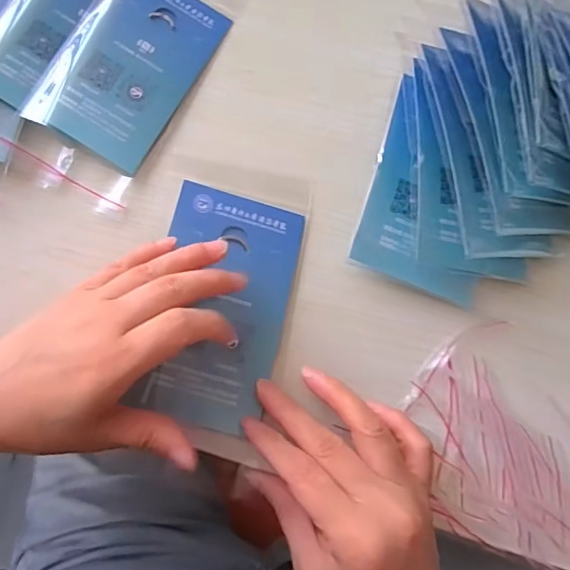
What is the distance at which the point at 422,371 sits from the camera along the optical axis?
0.31 metres

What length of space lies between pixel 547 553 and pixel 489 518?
3.2 centimetres

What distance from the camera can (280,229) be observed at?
1.000ft

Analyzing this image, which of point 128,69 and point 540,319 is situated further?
point 540,319

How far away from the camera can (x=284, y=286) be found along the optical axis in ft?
0.99

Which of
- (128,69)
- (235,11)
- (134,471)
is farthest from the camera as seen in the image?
(134,471)

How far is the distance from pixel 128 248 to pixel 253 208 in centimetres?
8.2

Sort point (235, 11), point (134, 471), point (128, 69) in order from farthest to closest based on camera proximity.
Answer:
point (134, 471)
point (235, 11)
point (128, 69)

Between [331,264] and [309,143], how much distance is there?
8.2 centimetres

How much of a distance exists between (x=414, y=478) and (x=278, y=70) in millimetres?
258

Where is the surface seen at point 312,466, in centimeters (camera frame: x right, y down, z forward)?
(1.0, 8.6, 25.6)

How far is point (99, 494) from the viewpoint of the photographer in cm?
44.8

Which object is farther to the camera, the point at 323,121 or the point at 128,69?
the point at 323,121

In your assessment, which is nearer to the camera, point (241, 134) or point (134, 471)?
point (241, 134)

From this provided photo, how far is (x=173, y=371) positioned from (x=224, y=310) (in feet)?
0.15

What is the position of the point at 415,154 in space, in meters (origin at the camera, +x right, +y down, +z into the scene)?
(0.076, -0.081, 0.303)

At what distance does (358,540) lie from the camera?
0.24 meters

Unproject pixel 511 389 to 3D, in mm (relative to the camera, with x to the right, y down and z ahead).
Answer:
(126, 57, 323)

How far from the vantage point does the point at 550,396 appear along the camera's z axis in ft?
1.08

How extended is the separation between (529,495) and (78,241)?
28.8 cm

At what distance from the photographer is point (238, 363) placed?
287mm

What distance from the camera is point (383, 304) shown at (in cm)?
31.8

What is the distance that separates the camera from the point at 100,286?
0.24 metres
